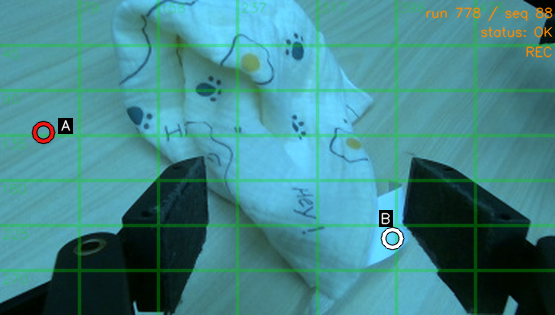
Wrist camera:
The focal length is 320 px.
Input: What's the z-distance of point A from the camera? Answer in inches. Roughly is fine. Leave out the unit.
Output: 7
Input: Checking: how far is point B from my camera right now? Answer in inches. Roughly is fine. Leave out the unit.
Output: 6
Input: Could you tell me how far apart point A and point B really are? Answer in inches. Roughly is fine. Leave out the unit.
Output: 8
